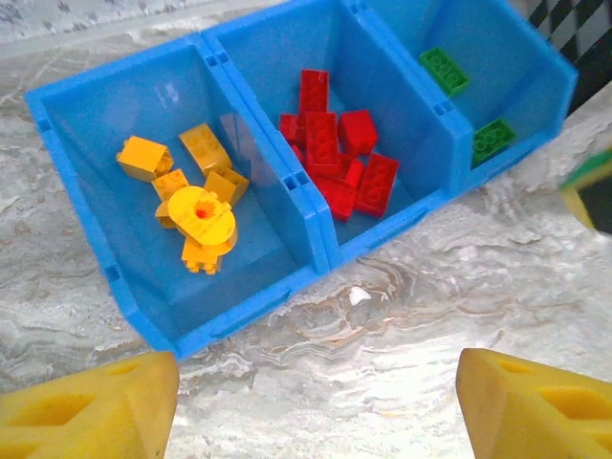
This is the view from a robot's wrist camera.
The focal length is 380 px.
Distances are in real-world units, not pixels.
**Question:** how far between the spot at 274,205 and the spot at 208,441
**Answer:** 21.4 cm.

**Question:** Depth of the spot at 397,172 from the viewer?
**Answer:** 42.4 cm.

**Question:** Give me the range from the camera to the spot at 450,61.
**Answer:** 47.7 cm.

**Question:** How distant is the spot at 397,172 from the spot at 306,420?
**Answer:** 27.2 cm.

**Question:** What depth does the camera see the spot at 208,441 at?
**Answer:** 32.3 cm.

**Question:** Please report the distance between the lens and the spot at 399,142.
**Answer:** 40.0 cm.

**Question:** How far into the scene is the spot at 306,420, counting from the camera?
**Answer:** 33.7 cm.

**Question:** Distance from camera: which is greater, the spot at 274,205 or the spot at 428,241?
**Answer:** The spot at 428,241.

